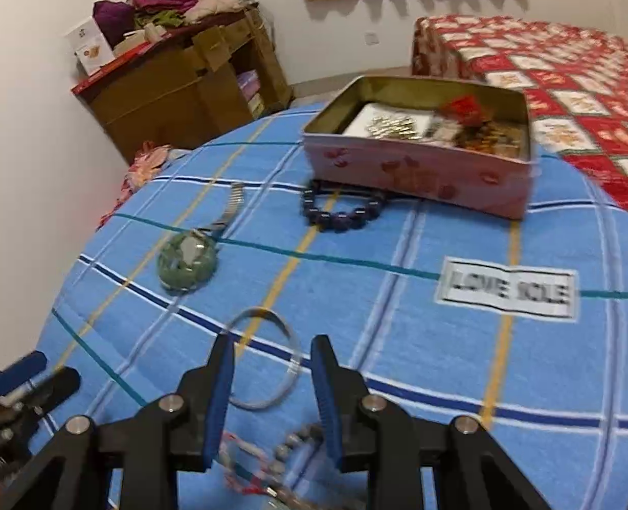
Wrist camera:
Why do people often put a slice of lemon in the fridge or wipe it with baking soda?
They do it to help get rid of unpleasant smells.
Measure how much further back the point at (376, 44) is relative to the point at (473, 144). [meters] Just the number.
1.484
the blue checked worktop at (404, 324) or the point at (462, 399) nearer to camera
point at (462, 399)
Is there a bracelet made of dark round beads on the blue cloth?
Yes, a bracelet of dark round beads is lying on the blue cloth.
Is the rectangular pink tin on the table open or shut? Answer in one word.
Open
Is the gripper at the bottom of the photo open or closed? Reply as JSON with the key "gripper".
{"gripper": "open"}
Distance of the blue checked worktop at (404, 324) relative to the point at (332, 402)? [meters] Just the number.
0.110
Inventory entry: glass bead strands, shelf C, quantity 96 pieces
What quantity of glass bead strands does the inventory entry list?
The entry lists 96 pieces of glass bead strands.
